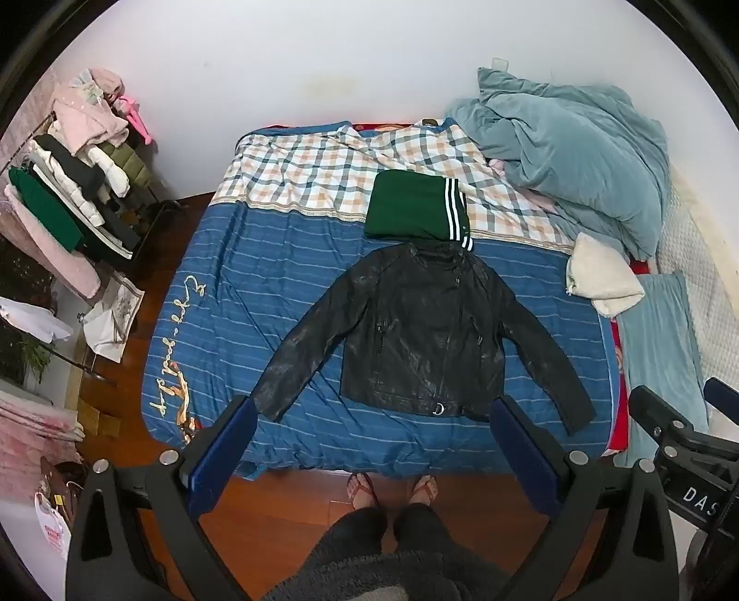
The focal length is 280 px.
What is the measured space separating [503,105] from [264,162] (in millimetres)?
1085

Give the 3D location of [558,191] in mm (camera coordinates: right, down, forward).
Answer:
(648, -421, 771)

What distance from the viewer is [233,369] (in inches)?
27.31

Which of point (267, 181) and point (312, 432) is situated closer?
point (312, 432)

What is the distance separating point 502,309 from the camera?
0.746 m

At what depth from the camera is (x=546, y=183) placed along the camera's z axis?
2.583 ft

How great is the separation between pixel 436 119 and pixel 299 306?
1.146 meters

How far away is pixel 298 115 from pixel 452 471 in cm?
162.6

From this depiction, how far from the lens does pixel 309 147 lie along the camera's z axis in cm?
113.5

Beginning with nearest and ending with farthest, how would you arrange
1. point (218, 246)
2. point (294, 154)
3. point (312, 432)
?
point (312, 432)
point (218, 246)
point (294, 154)

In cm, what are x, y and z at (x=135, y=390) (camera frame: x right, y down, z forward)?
(-130.8, 43.3, 110.0)

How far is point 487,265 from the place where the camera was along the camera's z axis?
83.2cm

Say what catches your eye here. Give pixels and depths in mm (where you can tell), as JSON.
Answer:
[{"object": "clothes rack", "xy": [79, 185]}, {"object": "bed", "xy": [277, 287], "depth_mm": 809}, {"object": "black leather jacket", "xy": [415, 333], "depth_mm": 730}, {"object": "blue striped sheet", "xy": [287, 259], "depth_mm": 851}, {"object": "white wall", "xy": [324, 56]}, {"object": "checked cover", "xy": [296, 171], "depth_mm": 1055}]

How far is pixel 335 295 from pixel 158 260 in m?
1.499

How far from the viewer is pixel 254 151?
3.655 ft

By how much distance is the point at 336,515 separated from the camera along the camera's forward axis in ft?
2.975

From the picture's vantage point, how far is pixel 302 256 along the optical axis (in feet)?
2.818
